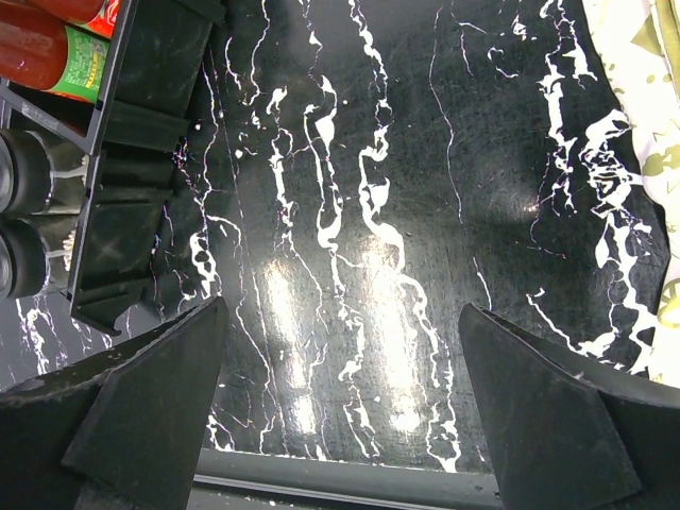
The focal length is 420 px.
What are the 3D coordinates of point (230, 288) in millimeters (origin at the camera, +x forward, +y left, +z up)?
(355, 97, -25)

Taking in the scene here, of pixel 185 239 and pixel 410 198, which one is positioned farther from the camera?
pixel 185 239

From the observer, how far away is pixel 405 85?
267mm

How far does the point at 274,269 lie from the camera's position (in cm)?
33.2

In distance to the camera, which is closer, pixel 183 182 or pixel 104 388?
pixel 104 388

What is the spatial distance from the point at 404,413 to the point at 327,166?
187 millimetres

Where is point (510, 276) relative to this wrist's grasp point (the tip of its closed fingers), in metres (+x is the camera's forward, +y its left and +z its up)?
(0.106, -0.104, 0.009)

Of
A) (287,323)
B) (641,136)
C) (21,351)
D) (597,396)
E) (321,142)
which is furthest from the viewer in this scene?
(21,351)

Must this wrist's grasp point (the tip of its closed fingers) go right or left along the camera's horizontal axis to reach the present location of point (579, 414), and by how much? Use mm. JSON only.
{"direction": "right", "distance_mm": 43}

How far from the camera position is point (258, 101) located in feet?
1.04

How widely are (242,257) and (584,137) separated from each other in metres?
0.26

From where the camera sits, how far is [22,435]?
57mm

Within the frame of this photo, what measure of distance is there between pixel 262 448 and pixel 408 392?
154 millimetres

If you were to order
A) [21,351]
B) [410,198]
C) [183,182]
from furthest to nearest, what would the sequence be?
1. [21,351]
2. [183,182]
3. [410,198]

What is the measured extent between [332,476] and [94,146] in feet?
1.01

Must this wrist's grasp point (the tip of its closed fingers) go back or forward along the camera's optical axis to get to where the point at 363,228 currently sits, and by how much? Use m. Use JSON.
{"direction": "forward", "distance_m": 0.144}

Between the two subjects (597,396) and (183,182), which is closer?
(597,396)

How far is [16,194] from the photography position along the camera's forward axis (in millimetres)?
288

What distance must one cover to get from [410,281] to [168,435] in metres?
0.20

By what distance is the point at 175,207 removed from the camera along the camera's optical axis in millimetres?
370

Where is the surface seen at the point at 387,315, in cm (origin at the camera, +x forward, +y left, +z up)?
(29.5, -3.0, -3.9)

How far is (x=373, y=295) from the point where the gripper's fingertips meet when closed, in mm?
150

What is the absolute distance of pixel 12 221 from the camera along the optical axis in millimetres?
305

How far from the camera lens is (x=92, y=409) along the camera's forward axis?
7.3cm

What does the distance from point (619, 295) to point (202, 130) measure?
32.2 cm

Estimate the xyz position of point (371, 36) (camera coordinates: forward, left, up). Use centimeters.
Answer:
(27.3, -1.8, 14.7)

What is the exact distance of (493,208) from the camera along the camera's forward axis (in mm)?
254
